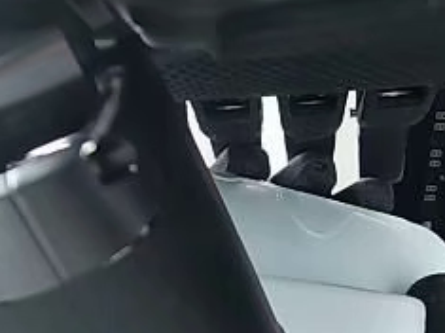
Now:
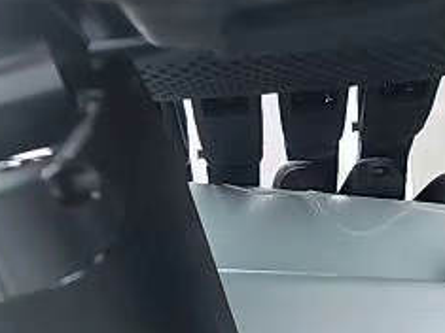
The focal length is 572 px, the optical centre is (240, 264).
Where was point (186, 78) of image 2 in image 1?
on the gripper
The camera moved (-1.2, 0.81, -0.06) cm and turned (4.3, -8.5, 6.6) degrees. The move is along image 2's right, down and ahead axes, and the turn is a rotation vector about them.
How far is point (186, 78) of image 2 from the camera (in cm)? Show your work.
Match in image 1: it moves with the camera, so can't triangulate
Depth: about 7.8 cm
